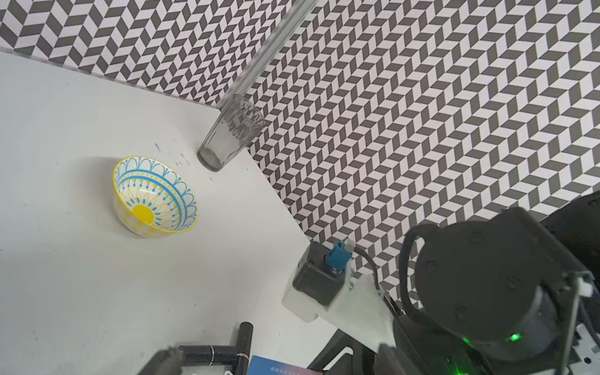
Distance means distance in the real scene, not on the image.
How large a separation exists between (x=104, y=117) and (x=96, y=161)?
0.357 ft

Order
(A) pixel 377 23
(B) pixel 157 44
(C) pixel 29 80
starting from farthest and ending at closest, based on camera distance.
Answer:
1. (A) pixel 377 23
2. (B) pixel 157 44
3. (C) pixel 29 80

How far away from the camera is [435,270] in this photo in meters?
0.18

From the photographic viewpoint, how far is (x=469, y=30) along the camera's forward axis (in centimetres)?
67.7

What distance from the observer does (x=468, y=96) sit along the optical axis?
68.7 centimetres

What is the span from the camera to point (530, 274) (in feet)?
0.53

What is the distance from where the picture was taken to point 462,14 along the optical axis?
0.68m

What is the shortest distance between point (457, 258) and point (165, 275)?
35.5 centimetres

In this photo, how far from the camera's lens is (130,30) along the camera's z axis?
54.6 cm

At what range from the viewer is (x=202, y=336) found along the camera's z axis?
0.40 m

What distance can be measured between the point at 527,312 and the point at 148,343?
341 mm

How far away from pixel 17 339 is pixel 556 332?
0.38 metres

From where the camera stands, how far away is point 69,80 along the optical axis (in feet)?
1.64

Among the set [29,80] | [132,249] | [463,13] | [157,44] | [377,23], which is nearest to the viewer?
[132,249]

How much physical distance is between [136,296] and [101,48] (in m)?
0.42

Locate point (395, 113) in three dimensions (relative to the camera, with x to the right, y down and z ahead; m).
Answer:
(0.210, -0.156, 0.745)

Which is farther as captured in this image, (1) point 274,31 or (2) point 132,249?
(1) point 274,31

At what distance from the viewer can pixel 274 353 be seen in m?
0.48

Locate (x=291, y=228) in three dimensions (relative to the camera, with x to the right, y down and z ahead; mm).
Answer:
(-22, 92, 775)

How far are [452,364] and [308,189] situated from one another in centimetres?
62.3

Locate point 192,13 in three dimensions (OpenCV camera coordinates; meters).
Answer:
(-0.214, -0.326, 0.614)

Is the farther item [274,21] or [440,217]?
[274,21]

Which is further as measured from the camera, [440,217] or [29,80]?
[440,217]
